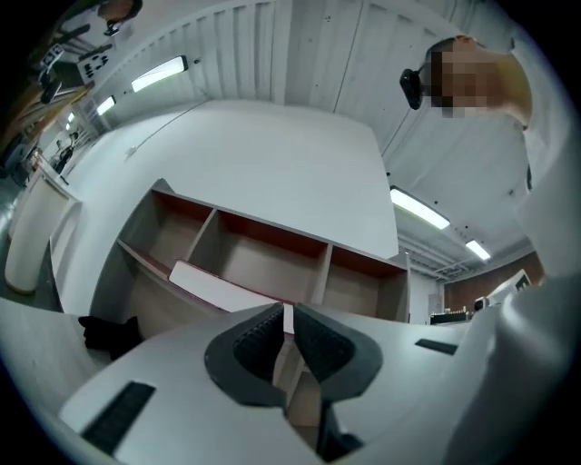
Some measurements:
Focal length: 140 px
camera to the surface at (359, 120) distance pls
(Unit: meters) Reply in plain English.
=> The surface at (359, 120) lies at roughly 1.159 m from the camera.
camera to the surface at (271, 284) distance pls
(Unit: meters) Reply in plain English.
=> The surface at (271, 284) lies at roughly 0.397 m from the camera.
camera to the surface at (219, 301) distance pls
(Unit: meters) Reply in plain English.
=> The surface at (219, 301) lies at roughly 0.207 m from the camera.
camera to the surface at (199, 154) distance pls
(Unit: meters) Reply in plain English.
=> The surface at (199, 154) lies at roughly 0.674 m from the camera.
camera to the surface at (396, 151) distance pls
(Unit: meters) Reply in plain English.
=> The surface at (396, 151) lies at roughly 1.274 m from the camera.
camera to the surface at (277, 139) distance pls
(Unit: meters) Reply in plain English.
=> The surface at (277, 139) lies at roughly 0.780 m from the camera.
